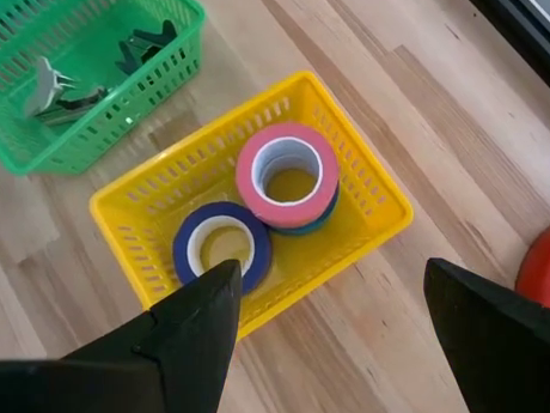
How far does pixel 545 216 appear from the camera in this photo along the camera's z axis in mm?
263

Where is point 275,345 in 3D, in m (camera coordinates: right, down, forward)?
(0.001, 0.092, 0.257)

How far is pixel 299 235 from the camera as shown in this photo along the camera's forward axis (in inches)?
10.56

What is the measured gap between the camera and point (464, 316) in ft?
0.270

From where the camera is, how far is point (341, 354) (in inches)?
9.93

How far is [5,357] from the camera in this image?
0.878ft

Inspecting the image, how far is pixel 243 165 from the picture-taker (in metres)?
0.231

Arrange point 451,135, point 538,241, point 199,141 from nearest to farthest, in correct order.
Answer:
1. point 199,141
2. point 538,241
3. point 451,135

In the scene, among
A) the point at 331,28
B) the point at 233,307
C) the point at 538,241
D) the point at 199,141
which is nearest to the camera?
the point at 233,307

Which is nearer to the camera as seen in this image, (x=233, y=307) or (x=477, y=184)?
(x=233, y=307)

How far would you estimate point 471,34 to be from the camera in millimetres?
297

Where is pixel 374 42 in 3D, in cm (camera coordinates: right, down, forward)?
(7.9, -13.0, 30.1)

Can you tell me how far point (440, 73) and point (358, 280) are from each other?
0.172 meters

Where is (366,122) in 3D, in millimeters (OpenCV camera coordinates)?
(69, -63, 287)

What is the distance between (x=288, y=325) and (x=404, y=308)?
0.079 meters

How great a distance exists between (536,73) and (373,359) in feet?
0.820

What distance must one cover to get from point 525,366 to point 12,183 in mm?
331

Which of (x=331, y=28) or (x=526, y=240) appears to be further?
(x=331, y=28)

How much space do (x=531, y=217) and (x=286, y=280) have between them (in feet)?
0.593

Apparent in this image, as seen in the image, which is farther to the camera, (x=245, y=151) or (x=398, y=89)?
(x=398, y=89)

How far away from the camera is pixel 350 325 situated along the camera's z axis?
25.6 centimetres

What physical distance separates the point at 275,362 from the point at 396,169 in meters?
0.159

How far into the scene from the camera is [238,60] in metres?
0.304
